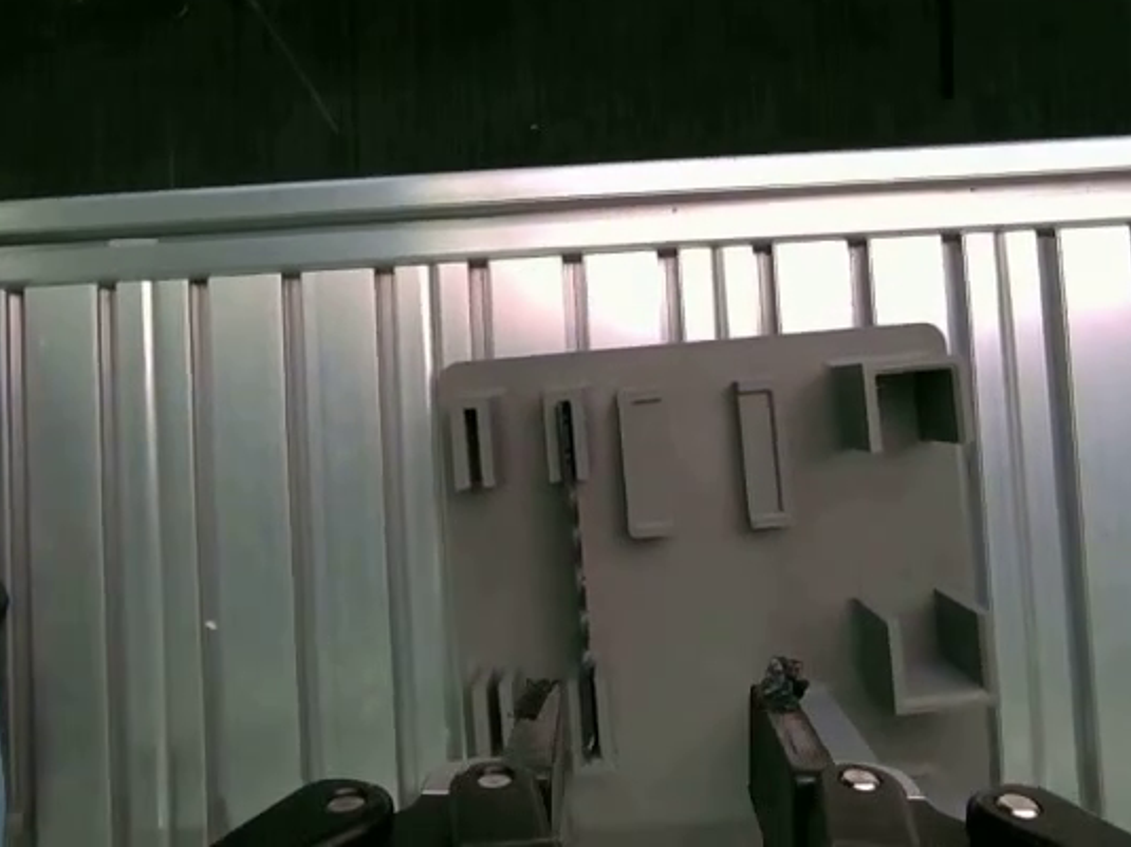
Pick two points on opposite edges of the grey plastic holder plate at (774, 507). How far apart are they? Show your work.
Actual span ≈ 21.0 cm
Opposite edges: (456, 615), (974, 570)
Span in the image = √((974 − 456)² + (615 − 570)²) = 520 px
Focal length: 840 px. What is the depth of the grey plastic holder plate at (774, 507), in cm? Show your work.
Distance = focal length × actual span ÷ span in the image = 840 × 21.0 ÷ 520 = 33.9 cm
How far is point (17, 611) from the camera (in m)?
0.343
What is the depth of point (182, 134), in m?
1.196
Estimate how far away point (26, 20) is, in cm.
120.0
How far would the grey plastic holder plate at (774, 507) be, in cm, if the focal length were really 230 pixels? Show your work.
Distance = focal length × actual span ÷ span in the image = 230 × 21.0 ÷ 520 = 9.3 cm
